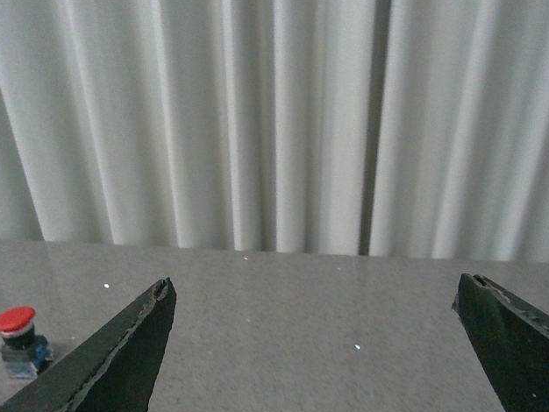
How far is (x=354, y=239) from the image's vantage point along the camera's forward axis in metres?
0.66

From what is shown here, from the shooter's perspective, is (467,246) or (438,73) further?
(467,246)

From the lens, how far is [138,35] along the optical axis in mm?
591

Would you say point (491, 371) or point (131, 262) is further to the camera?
point (131, 262)

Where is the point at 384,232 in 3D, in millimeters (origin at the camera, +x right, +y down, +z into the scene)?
(205, 50, 648)

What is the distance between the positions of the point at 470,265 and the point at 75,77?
789 mm

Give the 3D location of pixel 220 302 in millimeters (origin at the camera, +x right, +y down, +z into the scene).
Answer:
(-82, 147, 529)

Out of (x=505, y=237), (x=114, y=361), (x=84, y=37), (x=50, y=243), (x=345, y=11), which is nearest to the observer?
(x=114, y=361)

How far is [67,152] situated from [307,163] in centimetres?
47.0

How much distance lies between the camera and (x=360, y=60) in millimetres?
538

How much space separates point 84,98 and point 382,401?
661 millimetres

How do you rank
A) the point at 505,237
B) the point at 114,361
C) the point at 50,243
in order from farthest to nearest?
1. the point at 50,243
2. the point at 505,237
3. the point at 114,361

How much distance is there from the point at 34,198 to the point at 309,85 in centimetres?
57.7

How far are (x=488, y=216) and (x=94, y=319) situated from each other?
0.68 metres

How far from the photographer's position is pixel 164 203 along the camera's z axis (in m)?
0.72

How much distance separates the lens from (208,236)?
72.2 centimetres

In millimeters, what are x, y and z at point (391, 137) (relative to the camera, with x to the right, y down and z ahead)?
(194, -114, 578)

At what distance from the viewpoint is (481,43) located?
1.677 ft

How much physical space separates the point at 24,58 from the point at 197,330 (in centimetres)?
54.3

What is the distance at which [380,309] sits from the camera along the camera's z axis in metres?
0.51

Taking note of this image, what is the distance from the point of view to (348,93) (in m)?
0.56

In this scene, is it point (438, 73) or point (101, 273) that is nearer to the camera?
point (438, 73)

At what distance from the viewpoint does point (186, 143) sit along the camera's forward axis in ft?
2.07
